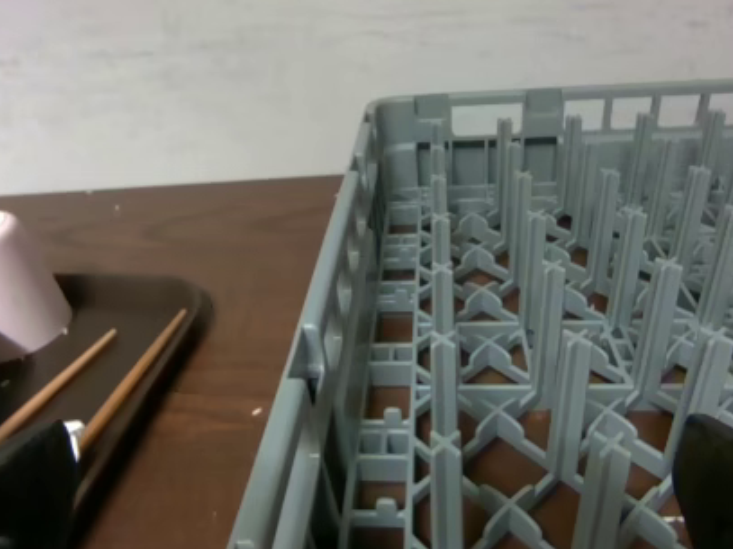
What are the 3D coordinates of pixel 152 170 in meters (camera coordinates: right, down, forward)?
(-0.227, -0.111, 0.620)

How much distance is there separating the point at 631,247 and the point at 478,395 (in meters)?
0.124

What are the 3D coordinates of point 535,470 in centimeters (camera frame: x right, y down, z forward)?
(8.4, 9.7, 28.9)

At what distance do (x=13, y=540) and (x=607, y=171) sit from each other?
374mm

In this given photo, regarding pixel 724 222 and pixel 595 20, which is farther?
pixel 595 20

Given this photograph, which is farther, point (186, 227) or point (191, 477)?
point (186, 227)

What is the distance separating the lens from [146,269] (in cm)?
48.5

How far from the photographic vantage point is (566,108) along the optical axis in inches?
19.64

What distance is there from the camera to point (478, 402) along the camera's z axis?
0.322m

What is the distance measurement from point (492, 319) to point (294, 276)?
0.157 meters

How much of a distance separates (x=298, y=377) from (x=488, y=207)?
31.5cm

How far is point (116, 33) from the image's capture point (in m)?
0.548

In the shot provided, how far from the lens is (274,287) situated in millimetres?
444

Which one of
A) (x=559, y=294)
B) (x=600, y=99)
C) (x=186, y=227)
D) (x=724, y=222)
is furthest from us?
(x=186, y=227)

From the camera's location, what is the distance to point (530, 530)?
253 mm

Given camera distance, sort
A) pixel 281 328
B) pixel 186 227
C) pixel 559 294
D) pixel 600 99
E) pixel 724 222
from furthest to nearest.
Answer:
1. pixel 186 227
2. pixel 600 99
3. pixel 281 328
4. pixel 724 222
5. pixel 559 294

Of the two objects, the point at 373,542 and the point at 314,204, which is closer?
the point at 373,542

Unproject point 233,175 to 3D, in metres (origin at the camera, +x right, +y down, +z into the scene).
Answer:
(-0.140, -0.105, 0.617)

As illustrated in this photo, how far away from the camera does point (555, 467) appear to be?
27.7cm

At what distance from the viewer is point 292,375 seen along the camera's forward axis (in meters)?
0.222

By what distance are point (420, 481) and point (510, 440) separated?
53mm

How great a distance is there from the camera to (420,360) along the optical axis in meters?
0.358

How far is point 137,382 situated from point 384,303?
16.3 centimetres
